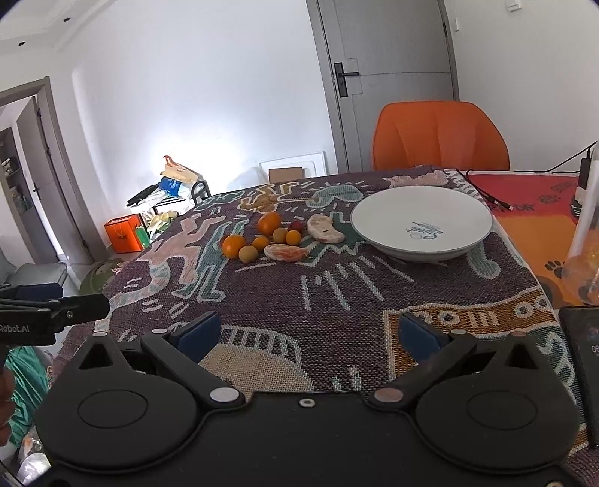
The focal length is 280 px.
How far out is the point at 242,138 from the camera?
1824mm

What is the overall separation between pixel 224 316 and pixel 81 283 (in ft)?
9.326

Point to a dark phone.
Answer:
(580,360)

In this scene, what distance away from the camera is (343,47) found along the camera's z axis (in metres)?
1.408

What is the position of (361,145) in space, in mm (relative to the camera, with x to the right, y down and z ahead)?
(349, -681, 1743)

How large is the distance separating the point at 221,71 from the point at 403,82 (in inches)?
47.99

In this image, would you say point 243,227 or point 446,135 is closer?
point 243,227

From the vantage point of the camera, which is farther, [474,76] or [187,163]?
[187,163]

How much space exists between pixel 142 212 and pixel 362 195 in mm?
2157

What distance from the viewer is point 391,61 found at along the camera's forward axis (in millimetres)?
1415

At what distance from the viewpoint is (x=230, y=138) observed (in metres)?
1.828

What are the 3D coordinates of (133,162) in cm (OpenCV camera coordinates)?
(-152.6, -74.6, 199.7)

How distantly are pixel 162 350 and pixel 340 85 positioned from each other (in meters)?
1.838

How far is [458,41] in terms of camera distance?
3.765 feet

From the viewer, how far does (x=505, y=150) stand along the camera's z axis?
2.282 feet

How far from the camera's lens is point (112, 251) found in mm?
2357

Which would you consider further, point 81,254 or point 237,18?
point 81,254

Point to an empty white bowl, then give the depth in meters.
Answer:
(479, 225), 0.334 meters

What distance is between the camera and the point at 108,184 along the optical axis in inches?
84.11
